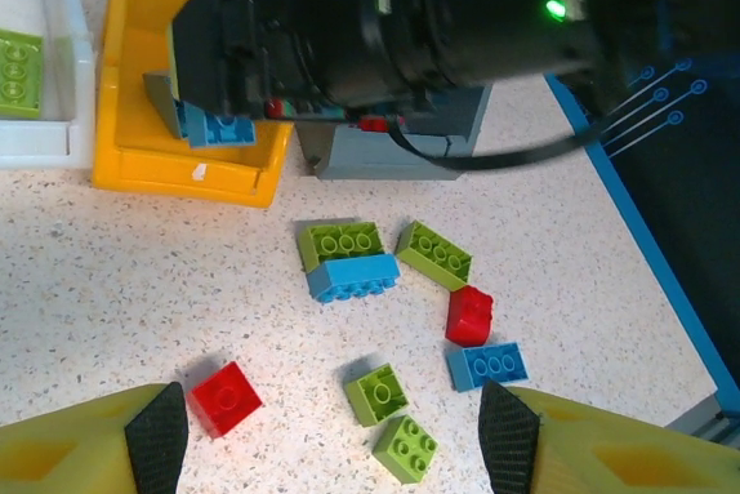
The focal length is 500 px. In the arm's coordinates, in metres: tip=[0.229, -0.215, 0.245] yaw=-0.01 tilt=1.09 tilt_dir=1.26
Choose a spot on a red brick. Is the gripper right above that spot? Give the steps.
Red brick: at (224, 396)
Where the gripper would land: (125, 483)
Error right in the image ≈ 0.043 m
Error up in the image ≈ 0.046 m
Image right, in the arm's axes = (cos(yaw), sin(yaw)) = (cos(-0.01), sin(-0.01)) = (1.000, -0.010)
Image up, in the arm's axes = (-sin(yaw), cos(yaw)) = (0.010, 1.000)
Move = error right × image right + error up × image up = 0.043 × (1.000, -0.010) + 0.046 × (0.010, 1.000) = (0.043, 0.046) m
New position = tip + move = (0.229, -0.215) + (0.043, 0.046) = (0.272, -0.169) m
Distance to move = √(0.043² + 0.046²) = 0.063 m
Lined up (within 0.02 m)? 0.063 ≥ 0.02, so no
